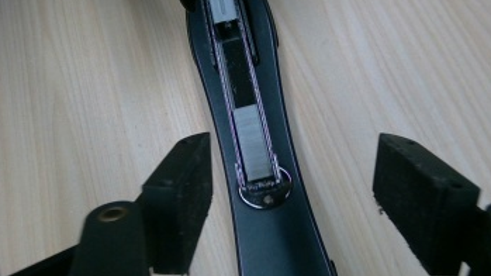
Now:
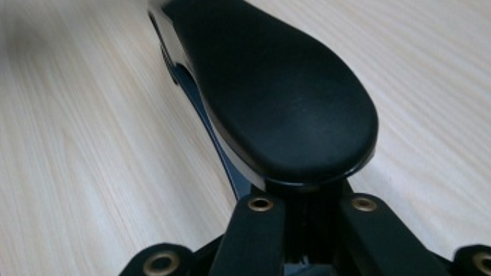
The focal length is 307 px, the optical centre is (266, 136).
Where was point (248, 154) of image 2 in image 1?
on the gripper
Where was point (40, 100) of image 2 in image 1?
[35, 42]
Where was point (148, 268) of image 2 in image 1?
on the gripper
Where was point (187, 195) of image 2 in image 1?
hidden
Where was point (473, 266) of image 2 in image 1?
on the gripper
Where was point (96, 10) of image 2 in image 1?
out of view
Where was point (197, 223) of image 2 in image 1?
hidden
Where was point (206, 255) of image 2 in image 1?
on the gripper
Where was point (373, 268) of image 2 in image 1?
on the gripper
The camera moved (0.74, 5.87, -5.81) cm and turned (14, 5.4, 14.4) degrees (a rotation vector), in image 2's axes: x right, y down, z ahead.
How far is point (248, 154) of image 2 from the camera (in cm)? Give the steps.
In image 1: it moves with the camera, so can't triangulate
Estimated depth ~ 8.6 cm
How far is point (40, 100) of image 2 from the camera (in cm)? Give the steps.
In image 1: (35, 42)
Lens distortion: small
Corrected for the turn = (35, 42) rotated by (-14, -5.4, -14.4) degrees = (-16, 181)
Disparity in y = 181 - 100 = 81 px
Pixels from centre = 181 - 136 = 45 px
Depth = (focal length * move down - pixels from centre * move ahead) / disparity = (307 * 5.87 - 45 * (-5.81)) / 81 = (1802.09 - (-261.45)) / 81 = 2063.54 / 81 = 25.5 cm
